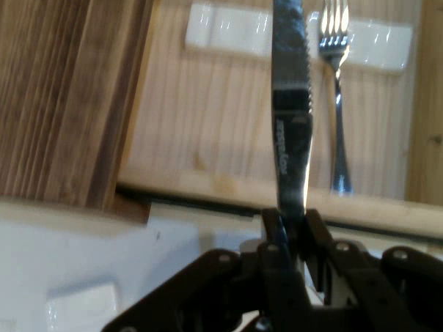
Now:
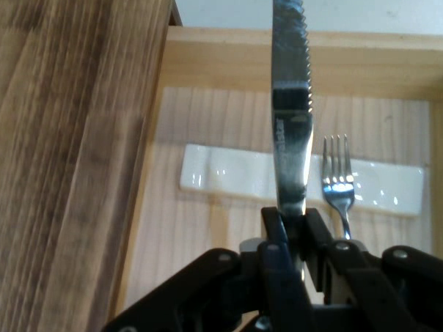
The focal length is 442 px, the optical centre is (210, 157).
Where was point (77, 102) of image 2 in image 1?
out of view
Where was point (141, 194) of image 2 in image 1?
[148, 53]
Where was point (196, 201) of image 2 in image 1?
[200, 61]
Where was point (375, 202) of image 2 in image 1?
[366, 60]
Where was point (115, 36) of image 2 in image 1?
out of view
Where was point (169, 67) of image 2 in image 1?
out of view
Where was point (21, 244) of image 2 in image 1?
[41, 66]
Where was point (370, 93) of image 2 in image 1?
out of view
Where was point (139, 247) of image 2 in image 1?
[145, 100]
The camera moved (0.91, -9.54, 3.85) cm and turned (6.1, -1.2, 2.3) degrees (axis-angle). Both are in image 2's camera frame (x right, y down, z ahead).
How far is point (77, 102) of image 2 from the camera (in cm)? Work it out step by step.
In image 1: out of view, so can't triangulate
Depth by eye ≈ 37.0 cm
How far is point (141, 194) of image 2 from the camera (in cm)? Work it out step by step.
In image 1: (148, 53)
Lens distortion: small
Corrected for the turn = (148, 53) rotated by (-6.1, 1.2, -2.3) degrees = (155, 104)
Disparity in y = 104 − 194 = -90 px
Pixels from centre = 104 − 157 = -53 px
Depth = (focal length × move down − pixels from centre × move ahead) / disparity = (442 × (-9.54) − (-53) × 3.85) / (-90) = (-4216.68 − (-204.05)) / (-90) = -4012.63 / (-90) = 44.6 cm
